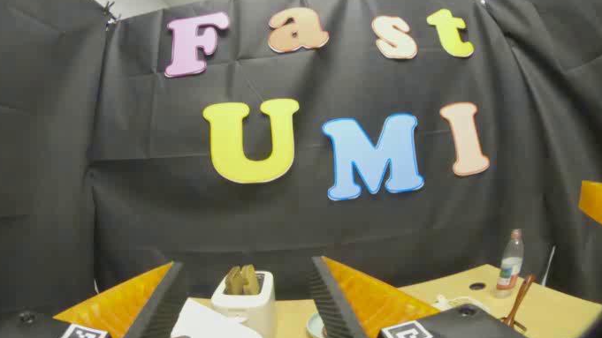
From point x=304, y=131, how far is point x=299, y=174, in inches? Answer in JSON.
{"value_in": 7.0}

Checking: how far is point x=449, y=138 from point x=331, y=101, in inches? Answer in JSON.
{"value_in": 19.7}

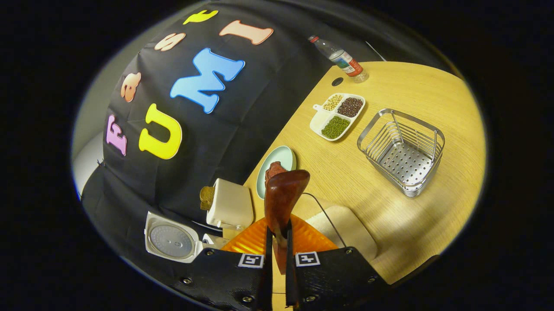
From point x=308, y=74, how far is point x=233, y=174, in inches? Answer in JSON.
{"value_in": 30.3}

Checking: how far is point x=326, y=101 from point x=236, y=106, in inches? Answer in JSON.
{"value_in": 16.9}

